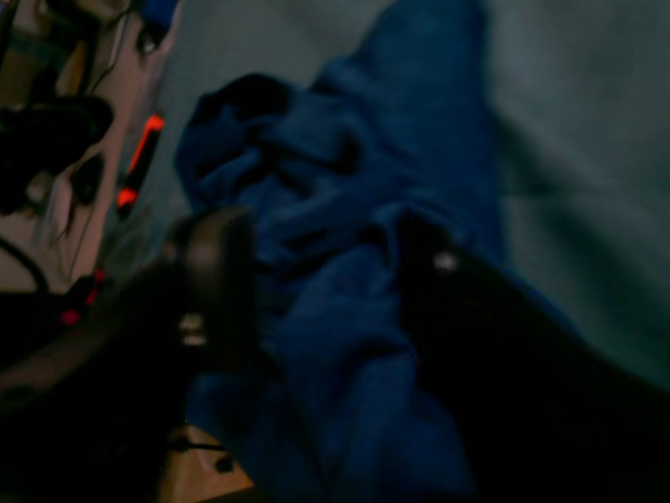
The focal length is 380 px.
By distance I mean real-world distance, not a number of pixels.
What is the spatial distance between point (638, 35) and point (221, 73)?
321mm

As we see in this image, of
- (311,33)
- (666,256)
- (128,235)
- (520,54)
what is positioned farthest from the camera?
(128,235)

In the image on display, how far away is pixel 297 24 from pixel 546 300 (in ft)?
0.829

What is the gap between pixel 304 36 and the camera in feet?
0.872

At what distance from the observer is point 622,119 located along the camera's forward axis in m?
0.122

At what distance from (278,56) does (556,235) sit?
0.241 meters

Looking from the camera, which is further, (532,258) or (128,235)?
(128,235)

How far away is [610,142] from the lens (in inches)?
4.84

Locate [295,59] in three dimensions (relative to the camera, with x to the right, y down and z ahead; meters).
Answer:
(-0.028, -0.136, 0.270)

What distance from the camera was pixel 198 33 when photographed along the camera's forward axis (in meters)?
0.410

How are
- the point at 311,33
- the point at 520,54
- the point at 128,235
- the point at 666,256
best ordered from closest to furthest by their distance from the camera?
the point at 666,256, the point at 520,54, the point at 311,33, the point at 128,235

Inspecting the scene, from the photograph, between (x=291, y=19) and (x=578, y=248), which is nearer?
(x=578, y=248)

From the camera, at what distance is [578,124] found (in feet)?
0.428

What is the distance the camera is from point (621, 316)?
113 millimetres

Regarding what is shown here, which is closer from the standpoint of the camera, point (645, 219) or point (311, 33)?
point (645, 219)

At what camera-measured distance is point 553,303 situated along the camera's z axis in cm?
12.6

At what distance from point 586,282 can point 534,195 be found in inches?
1.34

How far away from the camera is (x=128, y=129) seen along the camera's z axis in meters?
0.579

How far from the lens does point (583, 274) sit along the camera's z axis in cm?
12.1

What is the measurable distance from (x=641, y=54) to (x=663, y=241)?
6.0cm

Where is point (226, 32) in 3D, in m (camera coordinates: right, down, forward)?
(-0.104, -0.209, 0.362)

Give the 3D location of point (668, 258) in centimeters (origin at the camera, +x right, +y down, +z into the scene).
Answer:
(9.2, 0.2, 10.8)

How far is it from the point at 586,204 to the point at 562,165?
0.016m
